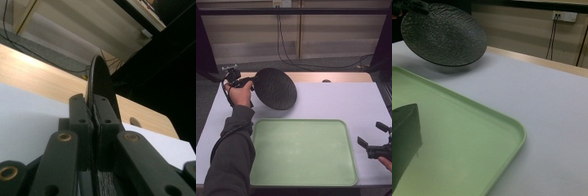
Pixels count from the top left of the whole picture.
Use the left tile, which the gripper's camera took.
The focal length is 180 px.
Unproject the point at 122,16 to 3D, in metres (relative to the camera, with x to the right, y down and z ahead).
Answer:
(0.198, -0.688, 1.544)

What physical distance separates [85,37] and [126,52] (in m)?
0.567

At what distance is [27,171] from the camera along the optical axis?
54 mm

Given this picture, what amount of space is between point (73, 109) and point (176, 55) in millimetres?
1508

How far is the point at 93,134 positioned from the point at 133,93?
5.498 feet

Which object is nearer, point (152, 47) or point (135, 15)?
point (135, 15)

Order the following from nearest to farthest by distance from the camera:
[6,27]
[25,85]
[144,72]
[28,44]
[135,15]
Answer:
1. [25,85]
2. [135,15]
3. [6,27]
4. [28,44]
5. [144,72]

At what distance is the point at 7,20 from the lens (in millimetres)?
1306

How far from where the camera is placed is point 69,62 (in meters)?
1.779

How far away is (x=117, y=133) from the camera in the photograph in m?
0.081

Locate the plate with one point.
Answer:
[99,82]

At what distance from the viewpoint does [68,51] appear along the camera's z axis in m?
1.783

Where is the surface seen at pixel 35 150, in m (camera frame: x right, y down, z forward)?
(-0.074, 0.063, 0.203)

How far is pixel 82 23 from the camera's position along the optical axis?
1.459m

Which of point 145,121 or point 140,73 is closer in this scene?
point 145,121

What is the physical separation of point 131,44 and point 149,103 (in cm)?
69.8

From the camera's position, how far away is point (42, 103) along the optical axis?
251 millimetres

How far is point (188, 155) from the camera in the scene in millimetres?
563
